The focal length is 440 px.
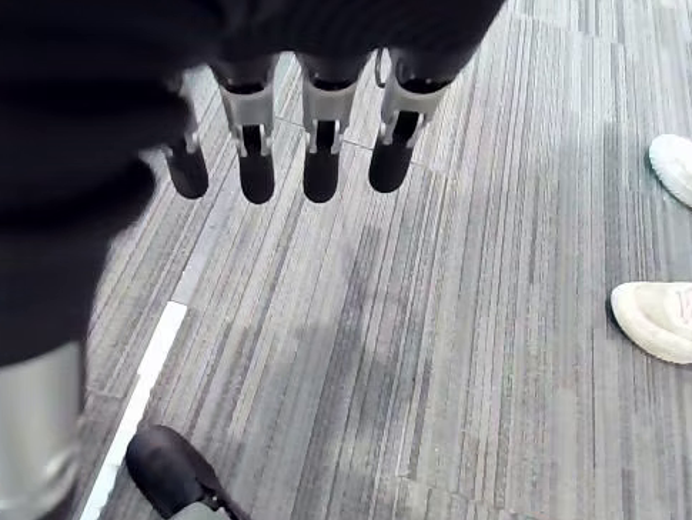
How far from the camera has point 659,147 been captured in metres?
0.776

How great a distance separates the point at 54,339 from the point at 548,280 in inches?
26.73

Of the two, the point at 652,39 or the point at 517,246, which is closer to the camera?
the point at 517,246

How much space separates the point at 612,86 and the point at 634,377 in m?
0.532

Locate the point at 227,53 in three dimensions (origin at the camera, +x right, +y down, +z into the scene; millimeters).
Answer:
(-20, -35, 78)

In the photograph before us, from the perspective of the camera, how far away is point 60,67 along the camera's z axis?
5.6 centimetres

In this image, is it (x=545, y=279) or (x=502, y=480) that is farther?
(x=545, y=279)

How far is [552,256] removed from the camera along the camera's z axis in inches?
27.03

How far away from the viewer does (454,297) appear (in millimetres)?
633

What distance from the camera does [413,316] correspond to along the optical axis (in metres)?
0.612

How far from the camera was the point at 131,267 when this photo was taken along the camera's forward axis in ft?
1.870

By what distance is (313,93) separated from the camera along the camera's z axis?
153 mm

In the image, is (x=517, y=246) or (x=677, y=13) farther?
(x=677, y=13)

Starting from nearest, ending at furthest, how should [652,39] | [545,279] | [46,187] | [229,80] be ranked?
[46,187], [229,80], [545,279], [652,39]

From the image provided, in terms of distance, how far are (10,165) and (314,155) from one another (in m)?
0.130

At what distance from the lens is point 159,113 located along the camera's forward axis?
70 millimetres

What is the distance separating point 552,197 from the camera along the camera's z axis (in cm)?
73.3

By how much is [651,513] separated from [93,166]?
2.322ft

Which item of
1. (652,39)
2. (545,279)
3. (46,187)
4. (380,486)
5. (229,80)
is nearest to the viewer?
(46,187)

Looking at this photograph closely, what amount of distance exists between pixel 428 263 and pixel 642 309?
28.6 cm

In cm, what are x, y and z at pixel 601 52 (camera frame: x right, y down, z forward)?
(47.0, -38.3, 89.5)

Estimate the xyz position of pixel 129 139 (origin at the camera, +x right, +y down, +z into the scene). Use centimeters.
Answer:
(-3.4, -1.9, 6.8)

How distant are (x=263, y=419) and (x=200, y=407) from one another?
3.02 inches
